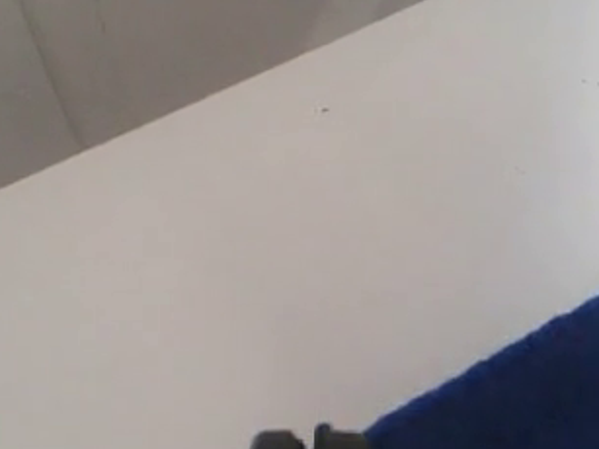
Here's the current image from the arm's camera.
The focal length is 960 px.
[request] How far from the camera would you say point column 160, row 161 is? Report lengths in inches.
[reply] It's 17.5 in away.
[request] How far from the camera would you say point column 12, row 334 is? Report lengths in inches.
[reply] It's 15.3 in away.
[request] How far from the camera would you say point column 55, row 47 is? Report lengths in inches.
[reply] It's 30.8 in away.
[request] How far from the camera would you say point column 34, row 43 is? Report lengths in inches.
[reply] It's 30.3 in away.
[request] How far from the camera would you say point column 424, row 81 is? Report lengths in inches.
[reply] It's 18.2 in away.
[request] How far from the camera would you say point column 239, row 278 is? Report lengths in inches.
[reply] It's 15.6 in away.
